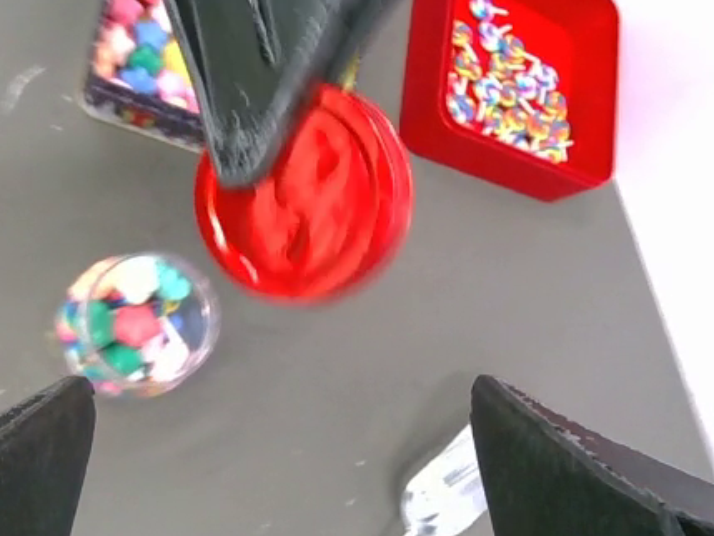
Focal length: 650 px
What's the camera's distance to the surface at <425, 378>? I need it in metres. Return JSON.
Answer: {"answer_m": 0.515}
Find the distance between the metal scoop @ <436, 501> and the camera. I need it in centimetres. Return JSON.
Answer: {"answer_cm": 46.7}
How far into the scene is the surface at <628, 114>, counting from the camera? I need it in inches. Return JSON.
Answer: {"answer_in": 25.4}
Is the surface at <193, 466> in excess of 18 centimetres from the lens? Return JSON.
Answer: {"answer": true}
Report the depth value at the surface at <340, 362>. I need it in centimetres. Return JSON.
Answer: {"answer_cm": 47.8}
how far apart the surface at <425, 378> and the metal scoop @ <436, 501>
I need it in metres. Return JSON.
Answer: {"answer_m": 0.094}
